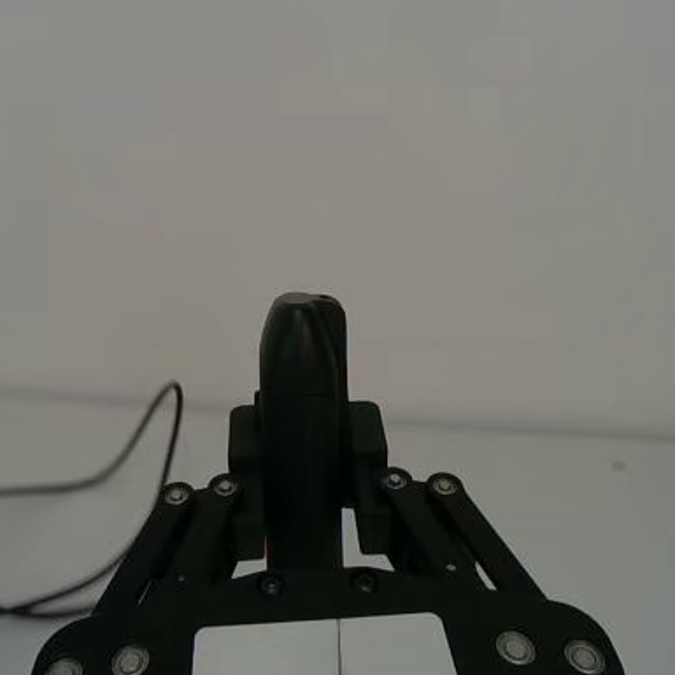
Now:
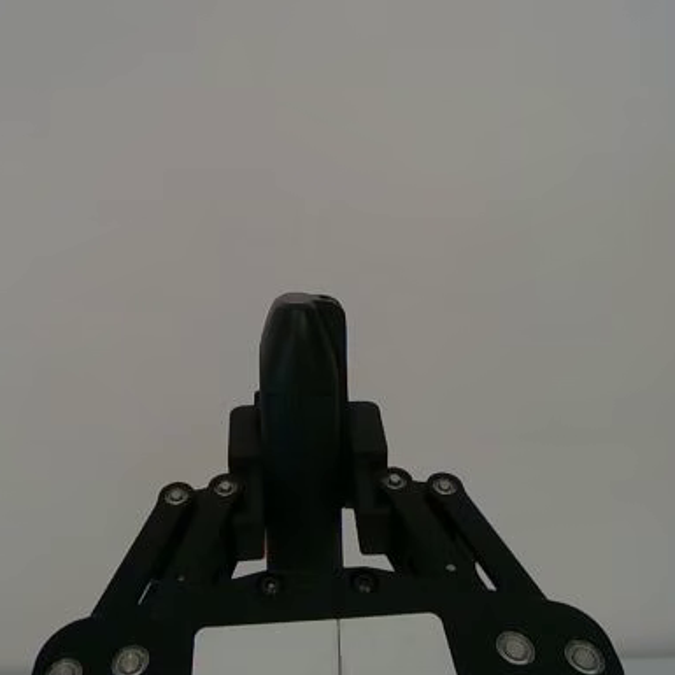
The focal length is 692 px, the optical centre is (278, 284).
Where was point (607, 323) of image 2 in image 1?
[547, 83]
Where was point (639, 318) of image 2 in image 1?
[578, 84]
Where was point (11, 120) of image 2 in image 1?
out of view
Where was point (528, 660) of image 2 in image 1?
on the gripper
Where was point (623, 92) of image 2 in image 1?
out of view
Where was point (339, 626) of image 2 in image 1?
on the gripper
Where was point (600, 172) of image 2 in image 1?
out of view
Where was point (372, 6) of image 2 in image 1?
out of view
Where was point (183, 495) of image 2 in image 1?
on the gripper
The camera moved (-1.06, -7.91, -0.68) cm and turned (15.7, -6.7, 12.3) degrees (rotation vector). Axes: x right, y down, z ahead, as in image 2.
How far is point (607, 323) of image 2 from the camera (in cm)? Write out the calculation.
Same point in image 1: (547, 83)
Lens distortion: small
Without the rotation = (547, 83) rotated by (-15.7, 6.7, -12.3) degrees = (598, 211)
Disparity in y = 211 - 323 = -112 px
Pixels from centre = 211 - 284 = -73 px
Depth = (focal length × move down - pixels from centre × move ahead) / disparity = (692 × (-7.91) - (-73) × (-0.68)) / (-112) = (-5473.72 - 49.64) / (-112) = -5523.36 / (-112) = 49.3 cm
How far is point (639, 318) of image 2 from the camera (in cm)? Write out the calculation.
Same point in image 1: (578, 84)
Lens distortion: small
Without the rotation = (578, 84) rotated by (-15.7, 6.7, -12.3) degrees = (630, 205)
Disparity in y = 205 - 318 = -113 px
Pixels from centre = 205 - 284 = -79 px
Depth = (focal length × move down - pixels from centre × move ahead) / disparity = (692 × (-7.91) - (-79) × (-0.68)) / (-113) = (-5473.72 - 53.72) / (-113) = -5527.44 / (-113) = 48.9 cm
